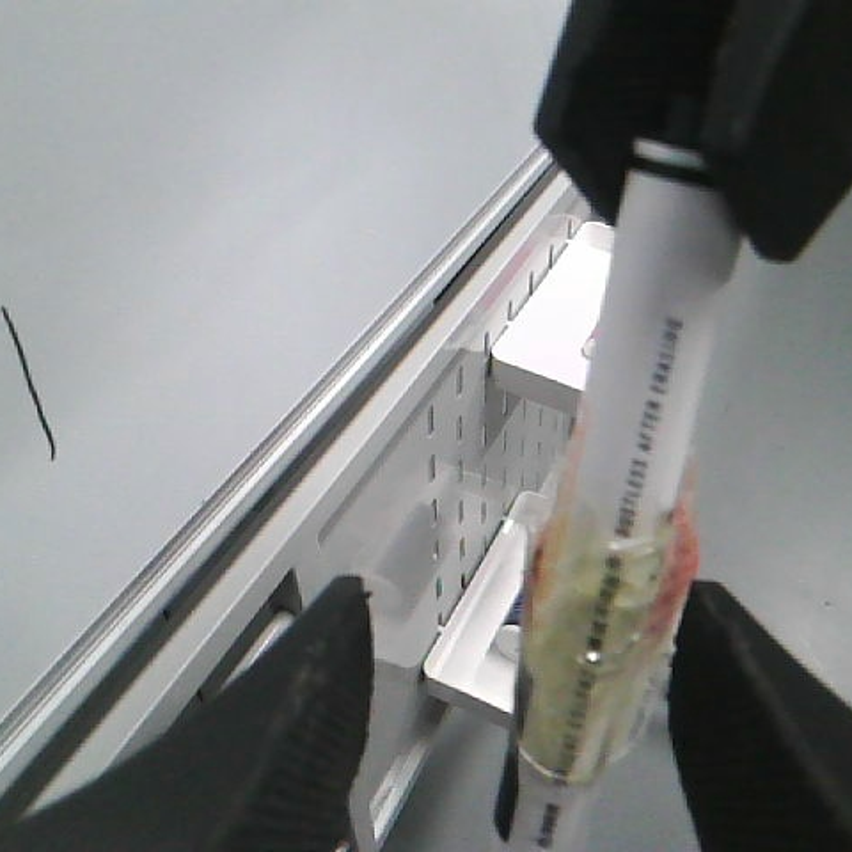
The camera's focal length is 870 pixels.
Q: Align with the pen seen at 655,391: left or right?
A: right
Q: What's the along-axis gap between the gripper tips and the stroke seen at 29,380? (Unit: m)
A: 0.119 m
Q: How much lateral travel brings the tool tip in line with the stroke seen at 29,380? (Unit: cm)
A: 12.7 cm left
